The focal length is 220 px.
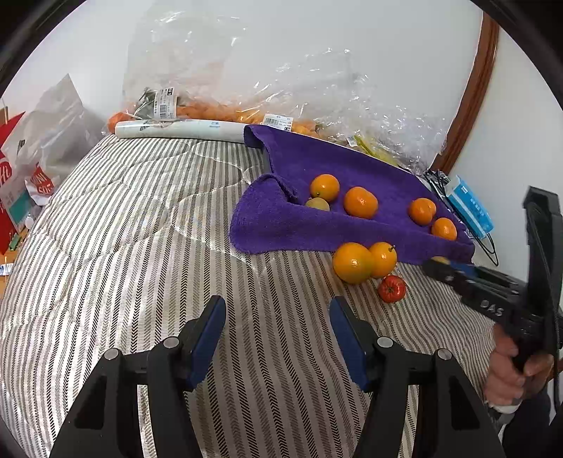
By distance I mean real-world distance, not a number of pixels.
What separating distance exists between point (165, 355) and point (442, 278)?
0.709 feet

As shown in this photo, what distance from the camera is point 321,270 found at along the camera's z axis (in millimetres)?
177

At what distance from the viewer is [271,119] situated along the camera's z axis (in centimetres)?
35.3

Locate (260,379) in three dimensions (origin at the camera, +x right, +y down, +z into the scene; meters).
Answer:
(-0.009, 0.076, 0.104)

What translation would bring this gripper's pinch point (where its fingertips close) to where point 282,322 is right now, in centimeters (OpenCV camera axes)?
(0.4, 1.6, 0.5)

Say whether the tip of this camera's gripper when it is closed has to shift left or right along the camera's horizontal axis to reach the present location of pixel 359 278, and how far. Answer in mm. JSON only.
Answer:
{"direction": "right", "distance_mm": 64}

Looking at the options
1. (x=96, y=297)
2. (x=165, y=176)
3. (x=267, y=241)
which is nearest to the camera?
(x=96, y=297)

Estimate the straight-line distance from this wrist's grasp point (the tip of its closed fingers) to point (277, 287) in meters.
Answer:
0.024

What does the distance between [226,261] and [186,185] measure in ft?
0.360

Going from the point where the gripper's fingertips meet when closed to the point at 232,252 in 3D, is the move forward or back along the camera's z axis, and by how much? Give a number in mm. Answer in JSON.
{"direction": "forward", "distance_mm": 36}

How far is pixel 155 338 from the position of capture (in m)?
0.104

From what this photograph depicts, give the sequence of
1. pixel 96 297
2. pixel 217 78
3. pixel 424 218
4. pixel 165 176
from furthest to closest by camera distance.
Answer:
pixel 217 78, pixel 424 218, pixel 165 176, pixel 96 297

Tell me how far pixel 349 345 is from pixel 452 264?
18.7 centimetres

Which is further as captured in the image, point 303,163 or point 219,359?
point 303,163

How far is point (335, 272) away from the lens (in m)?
0.167

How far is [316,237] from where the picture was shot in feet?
0.583

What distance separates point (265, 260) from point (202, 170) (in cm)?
14.6

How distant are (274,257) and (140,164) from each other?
20.7 centimetres

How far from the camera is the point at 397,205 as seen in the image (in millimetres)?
306

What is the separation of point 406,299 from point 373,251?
63mm

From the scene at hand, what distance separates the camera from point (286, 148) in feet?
0.982

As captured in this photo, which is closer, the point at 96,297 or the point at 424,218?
the point at 96,297

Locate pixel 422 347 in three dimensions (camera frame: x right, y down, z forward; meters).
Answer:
(0.124, 0.088, 0.140)

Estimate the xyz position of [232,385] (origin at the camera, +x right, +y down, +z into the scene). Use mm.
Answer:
(-25, 77, 98)

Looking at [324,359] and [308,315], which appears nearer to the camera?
[324,359]

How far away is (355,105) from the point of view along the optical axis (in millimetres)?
379

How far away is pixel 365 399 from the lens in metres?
0.104
